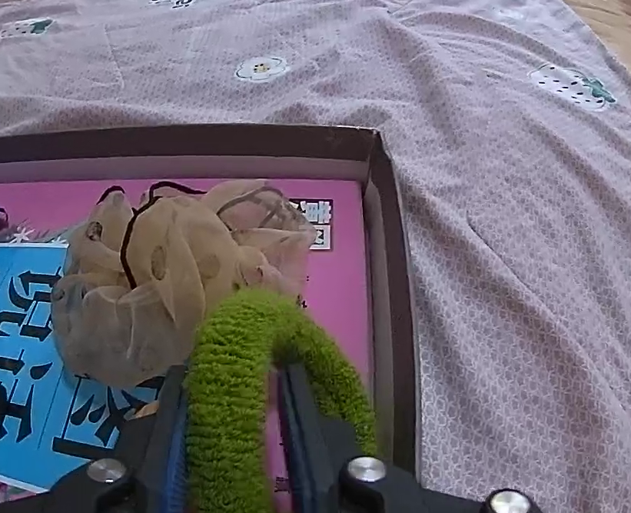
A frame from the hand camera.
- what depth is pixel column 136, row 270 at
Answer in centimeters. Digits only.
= 14.5
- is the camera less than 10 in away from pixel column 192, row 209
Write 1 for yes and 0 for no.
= 1
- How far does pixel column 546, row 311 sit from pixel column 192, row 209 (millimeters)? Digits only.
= 145
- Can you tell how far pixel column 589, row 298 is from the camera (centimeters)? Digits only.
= 19.0
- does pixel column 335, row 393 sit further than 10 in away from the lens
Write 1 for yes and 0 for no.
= 0
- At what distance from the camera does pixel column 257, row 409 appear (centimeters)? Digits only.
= 9.8
